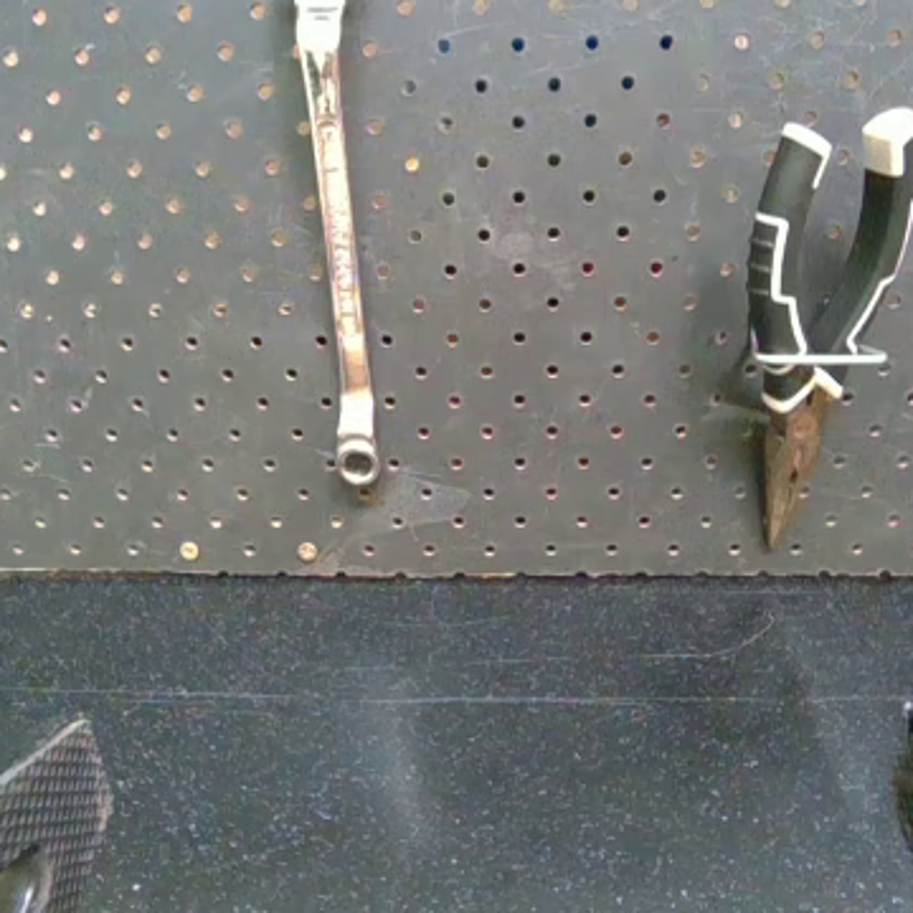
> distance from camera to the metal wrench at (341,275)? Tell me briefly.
Relative to the camera, the metal wrench at (341,275) sits at a depth of 12 in.
